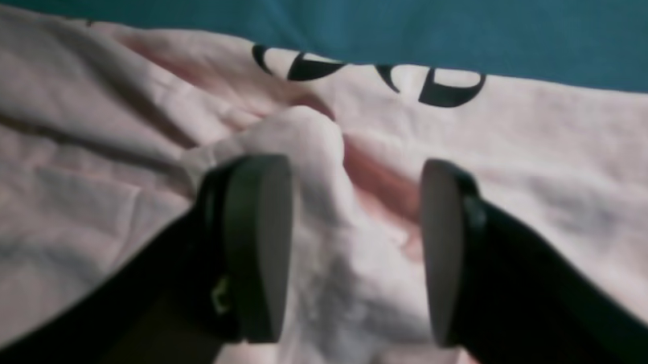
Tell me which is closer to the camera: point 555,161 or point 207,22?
point 555,161

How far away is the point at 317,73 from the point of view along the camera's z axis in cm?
23.2

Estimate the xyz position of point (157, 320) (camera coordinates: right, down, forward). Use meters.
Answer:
(-0.026, 0.022, 0.071)

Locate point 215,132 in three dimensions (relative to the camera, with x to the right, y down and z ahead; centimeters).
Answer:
(-5.7, -2.6, 24.0)

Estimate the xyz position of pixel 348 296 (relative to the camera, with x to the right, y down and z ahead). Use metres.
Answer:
(0.010, 0.047, 0.177)

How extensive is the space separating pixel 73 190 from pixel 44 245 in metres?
0.036

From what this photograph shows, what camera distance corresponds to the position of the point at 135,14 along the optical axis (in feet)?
1.023

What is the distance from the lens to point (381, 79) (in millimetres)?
220

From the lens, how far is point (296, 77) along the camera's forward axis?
0.236 metres

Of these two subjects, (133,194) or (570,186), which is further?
(133,194)

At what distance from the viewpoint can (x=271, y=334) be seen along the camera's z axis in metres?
0.097

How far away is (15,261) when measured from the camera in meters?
0.274

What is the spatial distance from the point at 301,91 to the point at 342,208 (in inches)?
3.07

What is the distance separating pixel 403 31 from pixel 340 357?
176mm

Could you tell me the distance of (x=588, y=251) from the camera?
0.588 feet

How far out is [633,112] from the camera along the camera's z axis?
0.191 metres

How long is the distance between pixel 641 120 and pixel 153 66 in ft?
0.826

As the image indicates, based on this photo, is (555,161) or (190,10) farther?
(190,10)

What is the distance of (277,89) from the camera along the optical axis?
24.0cm

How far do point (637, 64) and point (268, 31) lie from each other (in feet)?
0.656

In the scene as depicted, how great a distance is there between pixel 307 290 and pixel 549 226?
0.355ft
